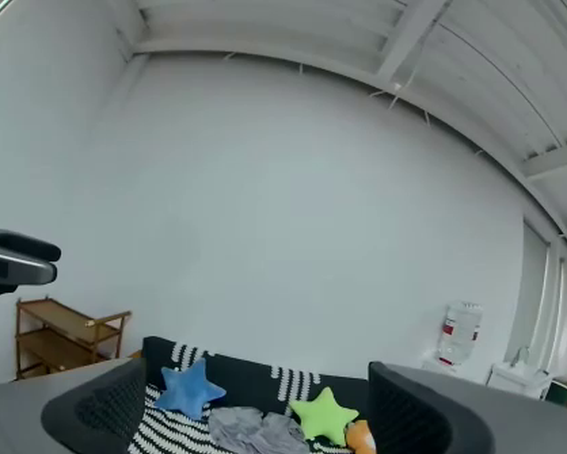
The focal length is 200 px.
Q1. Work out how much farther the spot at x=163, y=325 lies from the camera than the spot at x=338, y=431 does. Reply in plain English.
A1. Along the optical axis, the spot at x=163, y=325 lies beyond the spot at x=338, y=431 by 0.279 m.

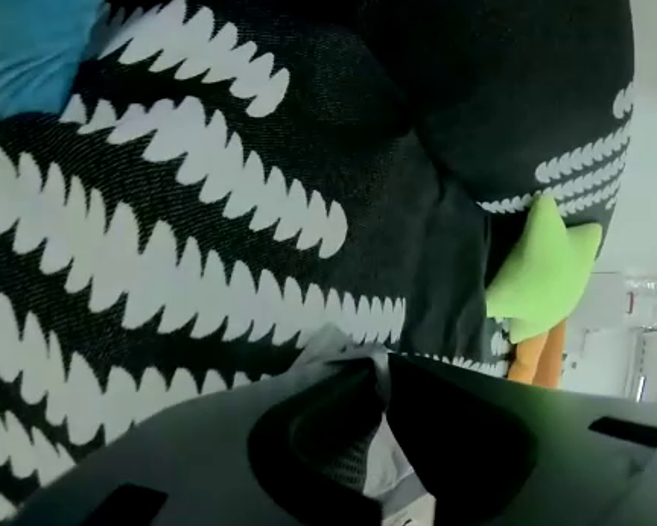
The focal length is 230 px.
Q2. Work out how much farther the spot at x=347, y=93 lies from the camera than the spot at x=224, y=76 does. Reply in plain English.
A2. Along the optical axis, the spot at x=347, y=93 lies beyond the spot at x=224, y=76 by 0.061 m.

